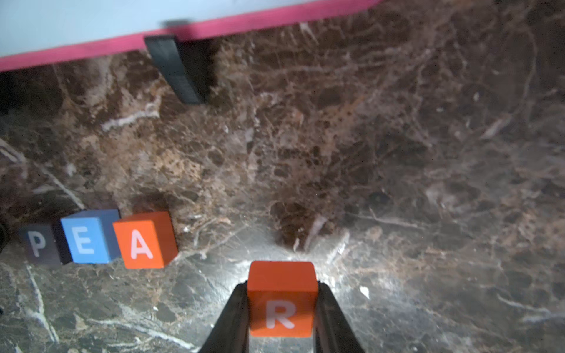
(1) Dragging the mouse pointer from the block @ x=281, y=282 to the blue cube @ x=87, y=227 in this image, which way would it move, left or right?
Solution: left
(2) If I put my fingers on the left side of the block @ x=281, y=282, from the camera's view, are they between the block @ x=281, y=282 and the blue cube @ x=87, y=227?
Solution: yes
